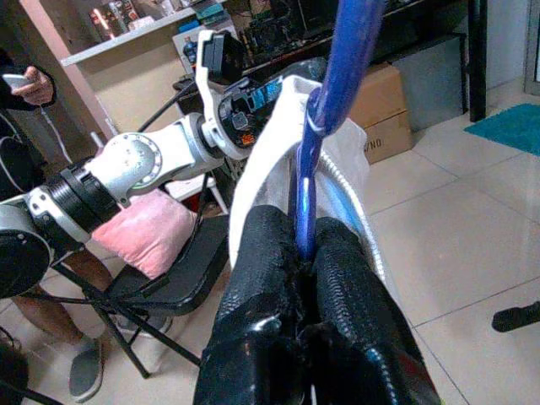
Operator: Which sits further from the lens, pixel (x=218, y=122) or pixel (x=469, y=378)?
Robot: pixel (x=469, y=378)
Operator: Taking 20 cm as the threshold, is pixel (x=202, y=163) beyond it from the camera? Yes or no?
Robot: yes
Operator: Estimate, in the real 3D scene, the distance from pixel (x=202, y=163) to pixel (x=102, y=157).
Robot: 9.3 cm
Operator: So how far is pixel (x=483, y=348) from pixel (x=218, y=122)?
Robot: 87.9 cm
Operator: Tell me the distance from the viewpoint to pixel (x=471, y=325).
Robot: 87.0 cm
